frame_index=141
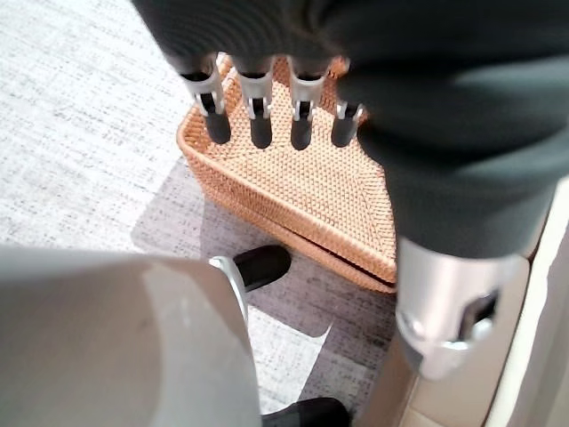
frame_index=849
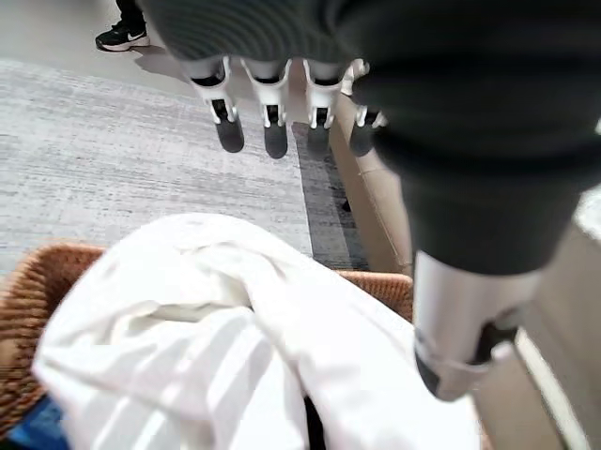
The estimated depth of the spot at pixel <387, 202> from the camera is 20.5 in.
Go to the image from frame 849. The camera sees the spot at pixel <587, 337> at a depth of 10.8 in.
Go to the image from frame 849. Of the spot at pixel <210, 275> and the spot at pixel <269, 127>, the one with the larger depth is the spot at pixel <210, 275>.
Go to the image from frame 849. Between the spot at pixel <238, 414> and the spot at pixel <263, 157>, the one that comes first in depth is the spot at pixel <238, 414>.
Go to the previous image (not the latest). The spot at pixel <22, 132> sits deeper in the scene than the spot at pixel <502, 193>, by 18.8 in.
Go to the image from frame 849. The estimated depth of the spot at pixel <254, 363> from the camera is 6.4 in.
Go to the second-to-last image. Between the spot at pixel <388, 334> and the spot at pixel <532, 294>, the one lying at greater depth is the spot at pixel <388, 334>.
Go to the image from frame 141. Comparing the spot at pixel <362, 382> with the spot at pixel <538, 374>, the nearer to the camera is the spot at pixel <538, 374>.
